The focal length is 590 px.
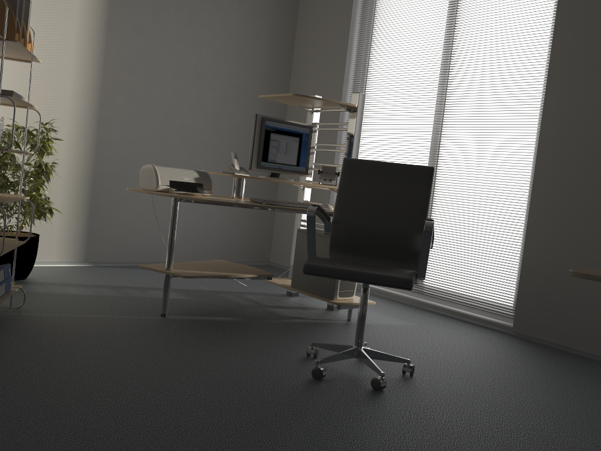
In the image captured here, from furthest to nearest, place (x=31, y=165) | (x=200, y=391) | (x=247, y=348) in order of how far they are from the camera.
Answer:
(x=31, y=165)
(x=247, y=348)
(x=200, y=391)

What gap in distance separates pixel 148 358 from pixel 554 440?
1.77m

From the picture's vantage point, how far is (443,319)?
14.2 feet

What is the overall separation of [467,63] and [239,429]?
363 centimetres

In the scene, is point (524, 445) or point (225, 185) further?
point (225, 185)

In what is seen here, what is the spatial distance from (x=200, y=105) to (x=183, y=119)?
8.7 inches

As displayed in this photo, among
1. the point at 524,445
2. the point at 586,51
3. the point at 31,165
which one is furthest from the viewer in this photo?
the point at 31,165

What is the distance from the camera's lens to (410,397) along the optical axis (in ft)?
8.44

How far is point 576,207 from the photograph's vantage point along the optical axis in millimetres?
3759

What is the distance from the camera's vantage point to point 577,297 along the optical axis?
3737 mm

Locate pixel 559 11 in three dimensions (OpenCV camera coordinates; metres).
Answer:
(1.75, -1.45, 3.90)

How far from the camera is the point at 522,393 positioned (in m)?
2.80

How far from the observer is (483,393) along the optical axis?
2735 mm

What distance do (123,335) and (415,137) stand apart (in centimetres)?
305

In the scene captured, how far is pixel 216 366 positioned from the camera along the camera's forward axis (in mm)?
2713

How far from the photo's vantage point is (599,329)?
3.63 m

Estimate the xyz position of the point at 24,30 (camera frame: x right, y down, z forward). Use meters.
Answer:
(-1.42, -1.00, 3.04)

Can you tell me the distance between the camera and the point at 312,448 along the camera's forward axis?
197cm

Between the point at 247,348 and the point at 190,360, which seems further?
the point at 247,348

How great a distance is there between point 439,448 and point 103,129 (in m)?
3.84

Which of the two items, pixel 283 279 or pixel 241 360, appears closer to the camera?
pixel 241 360

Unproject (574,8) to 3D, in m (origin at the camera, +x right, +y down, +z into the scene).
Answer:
(1.81, -1.44, 3.82)

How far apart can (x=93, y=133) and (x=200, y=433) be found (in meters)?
3.45
